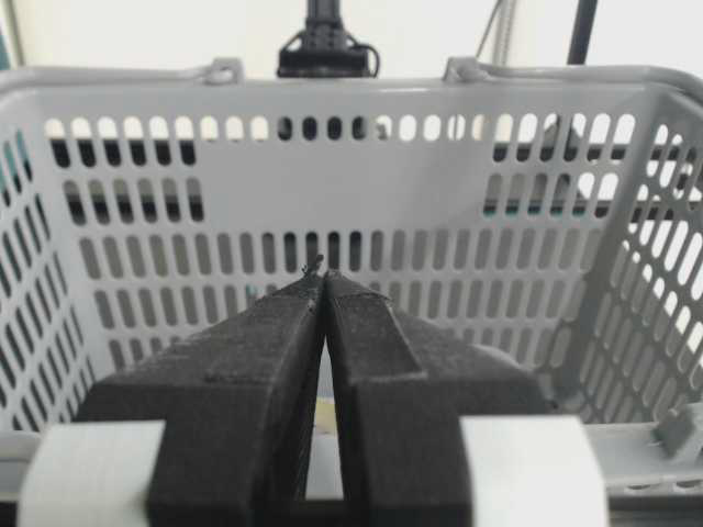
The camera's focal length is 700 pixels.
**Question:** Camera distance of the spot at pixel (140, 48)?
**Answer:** 38.2 inches

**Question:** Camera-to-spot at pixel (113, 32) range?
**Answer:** 37.7 inches

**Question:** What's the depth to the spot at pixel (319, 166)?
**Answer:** 18.6 inches

